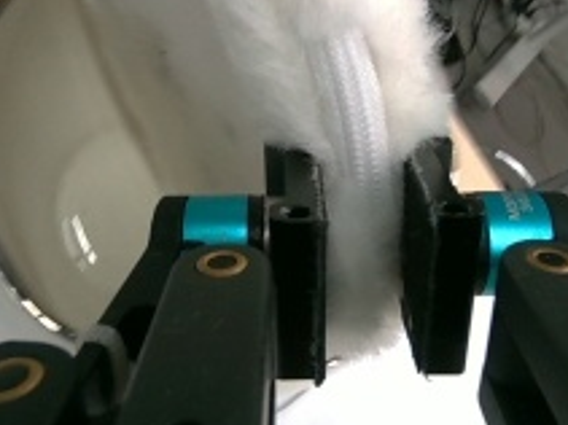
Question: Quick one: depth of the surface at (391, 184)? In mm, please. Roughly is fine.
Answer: 104 mm

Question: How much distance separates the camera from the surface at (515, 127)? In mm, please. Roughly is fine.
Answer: 1621 mm

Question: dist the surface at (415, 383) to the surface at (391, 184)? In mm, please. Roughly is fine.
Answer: 182 mm

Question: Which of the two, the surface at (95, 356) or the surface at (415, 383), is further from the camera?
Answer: The surface at (415, 383)

